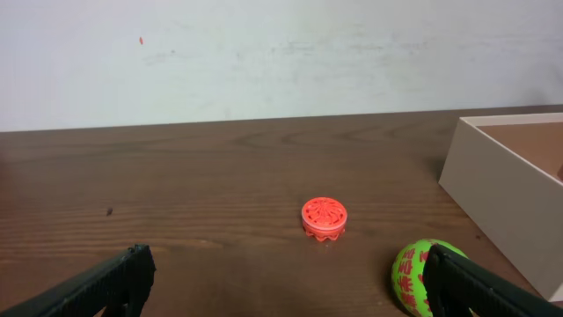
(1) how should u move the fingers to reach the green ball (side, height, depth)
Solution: Right: 103mm, down: 106mm and forward: 101mm
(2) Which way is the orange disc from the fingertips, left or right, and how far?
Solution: Right: 45mm
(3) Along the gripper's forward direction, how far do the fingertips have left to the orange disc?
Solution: 201mm
